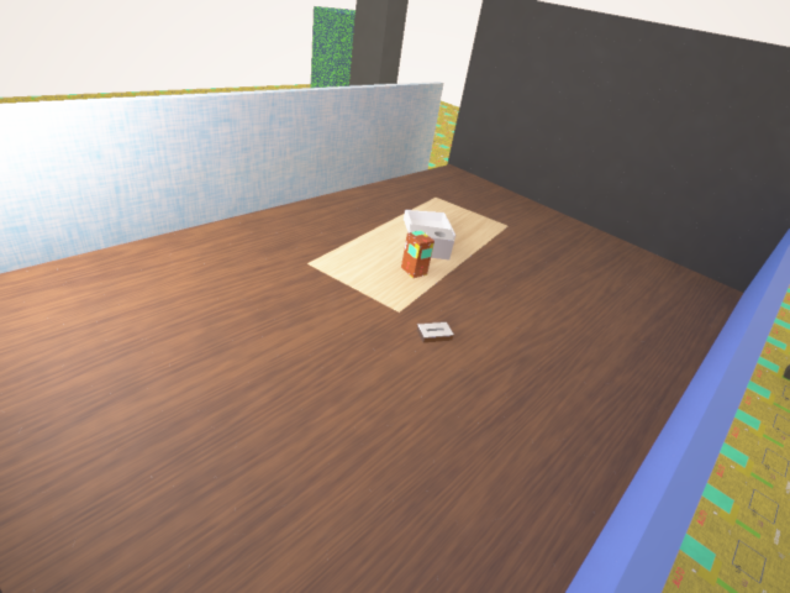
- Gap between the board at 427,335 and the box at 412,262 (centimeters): 18 centimeters
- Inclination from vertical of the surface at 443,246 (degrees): 1°
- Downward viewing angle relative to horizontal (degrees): 35°
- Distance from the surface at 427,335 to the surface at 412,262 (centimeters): 23 centimeters
